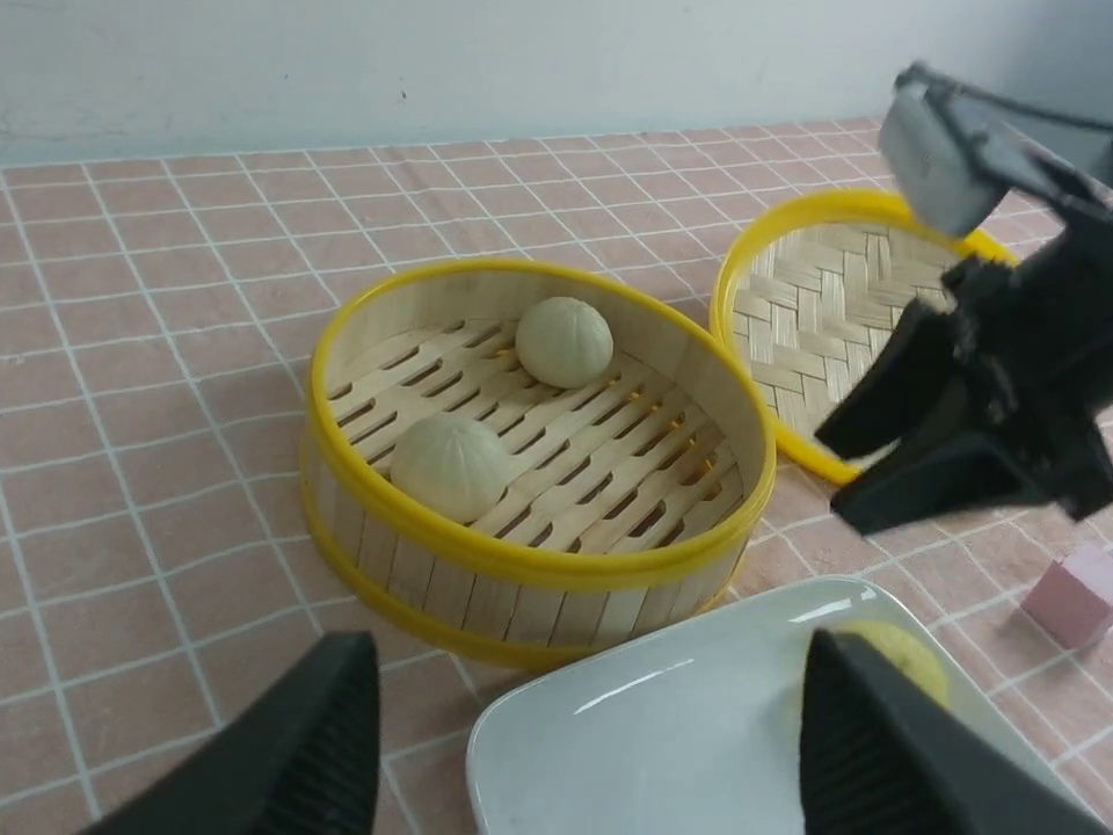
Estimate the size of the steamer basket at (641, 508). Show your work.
Physical span ≈ 19.4 cm
Opposite edges: (306, 393), (747, 535)
Apparent span = √((747 − 306)² + (535 − 393)²) = 463 px
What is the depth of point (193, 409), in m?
0.501
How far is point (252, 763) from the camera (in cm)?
8.7
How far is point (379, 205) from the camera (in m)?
0.675
